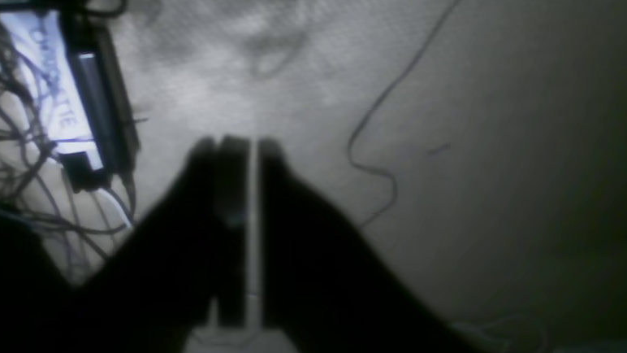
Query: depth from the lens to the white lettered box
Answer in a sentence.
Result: In camera coordinates, the white lettered box has a depth of 53.4 cm.
